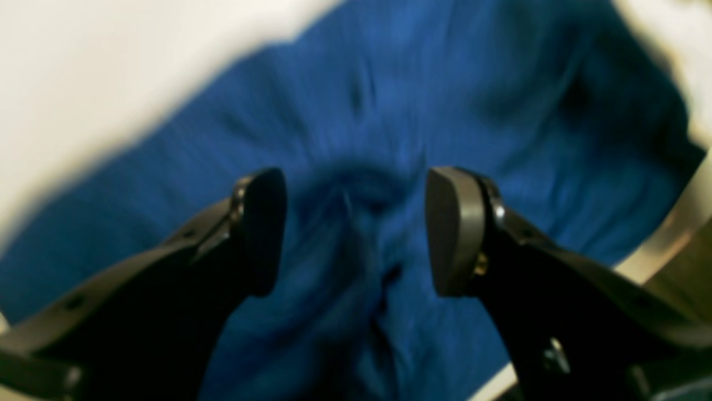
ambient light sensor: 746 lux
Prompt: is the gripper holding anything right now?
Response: nothing gripped between the fingers

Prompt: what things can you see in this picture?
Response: there's a crumpled piece of blue fabric on a pale surface, plus two black gripper fingers.

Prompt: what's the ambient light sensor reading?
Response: 746 lux

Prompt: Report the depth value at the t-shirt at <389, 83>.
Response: Roughly 18.0 cm.

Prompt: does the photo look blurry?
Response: yes, it looks pretty blurry.

